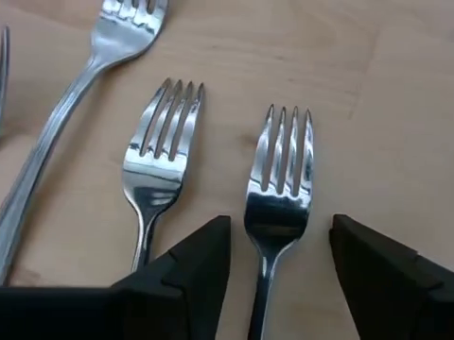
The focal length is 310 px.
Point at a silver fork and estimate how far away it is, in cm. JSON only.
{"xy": [278, 199], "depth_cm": 9.8}
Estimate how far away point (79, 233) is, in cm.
10.2
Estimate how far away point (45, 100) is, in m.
0.11
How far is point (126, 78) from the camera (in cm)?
11.1
